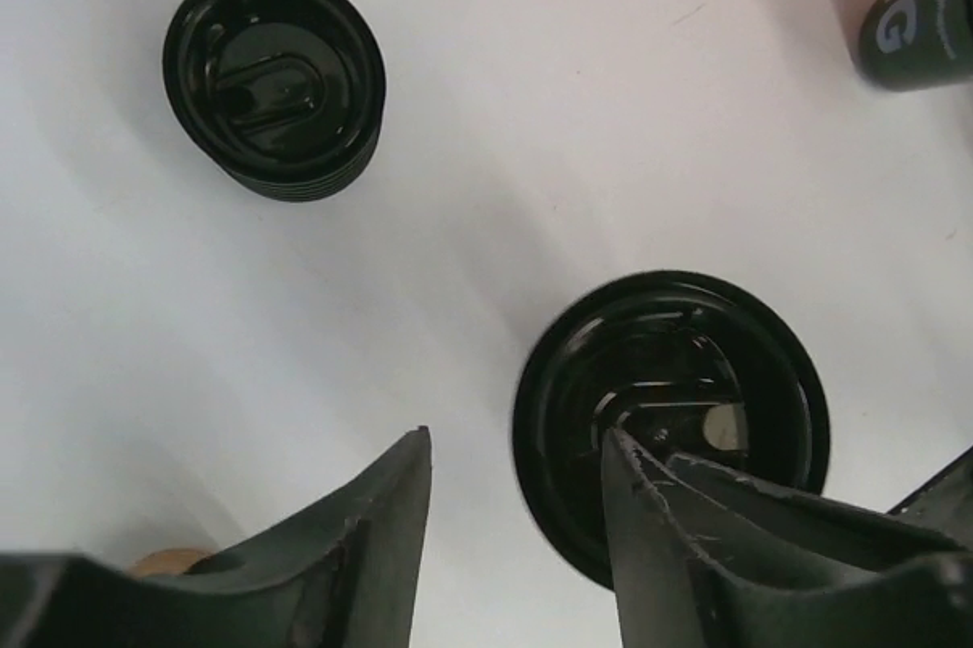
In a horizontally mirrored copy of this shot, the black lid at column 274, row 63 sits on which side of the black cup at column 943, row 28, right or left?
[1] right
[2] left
[1] right
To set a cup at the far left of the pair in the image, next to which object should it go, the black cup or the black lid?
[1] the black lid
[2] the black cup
[1] the black lid
